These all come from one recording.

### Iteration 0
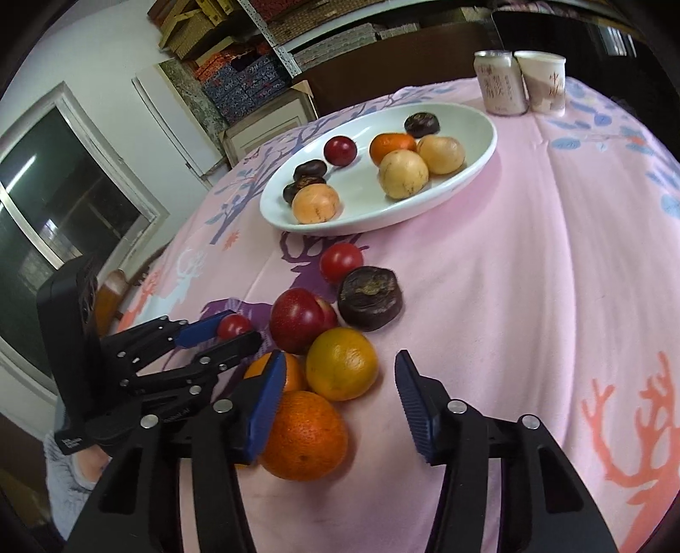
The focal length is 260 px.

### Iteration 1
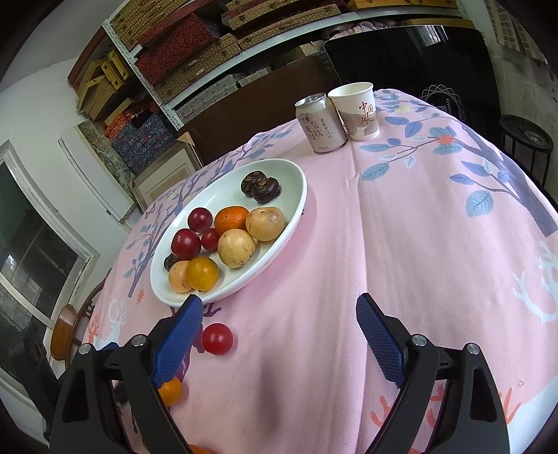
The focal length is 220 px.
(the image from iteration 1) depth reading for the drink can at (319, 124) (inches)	11.5
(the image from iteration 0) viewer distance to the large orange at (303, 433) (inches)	3.8
